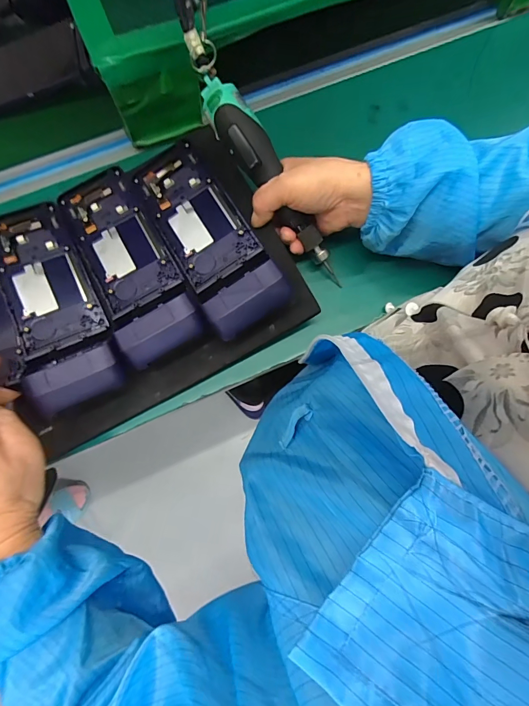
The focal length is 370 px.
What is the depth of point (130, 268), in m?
0.351
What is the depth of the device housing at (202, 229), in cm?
36.6
